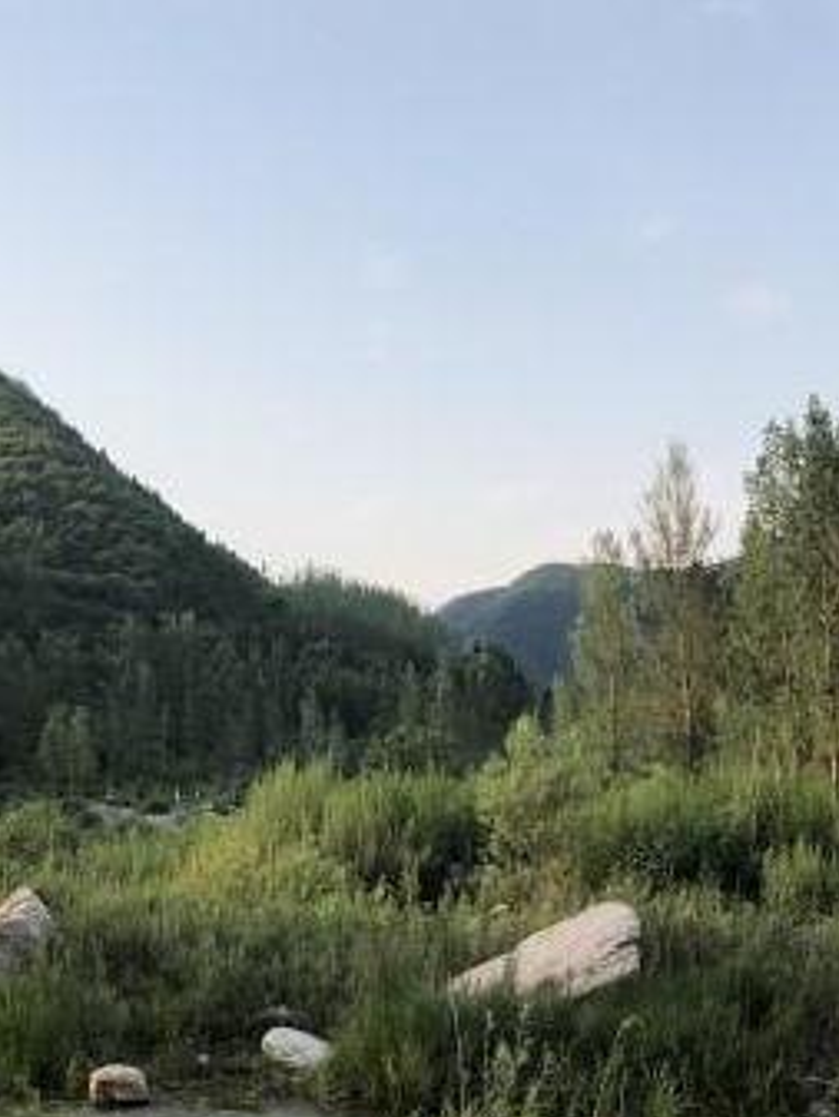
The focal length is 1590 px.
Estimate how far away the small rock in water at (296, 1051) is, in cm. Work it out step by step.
Endpoints: (261, 1036), (331, 1058)
Actual size ≈ 35.0 cm
Apparent size = √((331 − 261)² + (1058 − 1036)²) = 73 px
Distance from the camera = focal length × actual size / apparent size = 1590 × 35.0 / 73 = 762.3 cm
